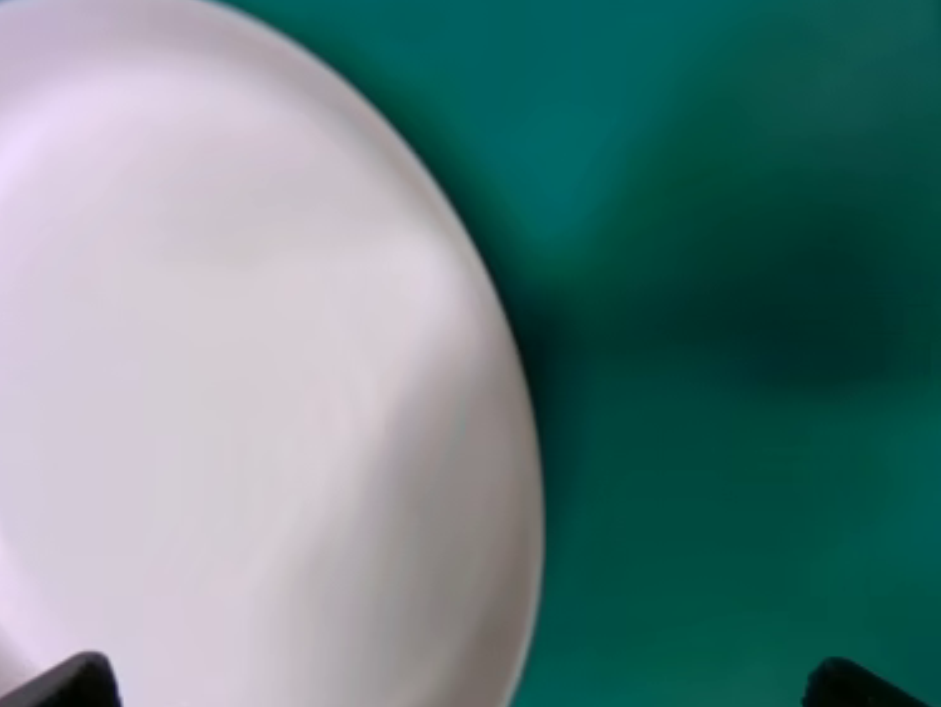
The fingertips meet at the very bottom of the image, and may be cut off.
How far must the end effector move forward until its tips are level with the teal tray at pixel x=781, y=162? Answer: 7.3 cm
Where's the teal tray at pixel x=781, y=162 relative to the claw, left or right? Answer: right
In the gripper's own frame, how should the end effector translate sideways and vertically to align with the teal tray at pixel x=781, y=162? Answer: right 5.5 cm, up 5.0 cm
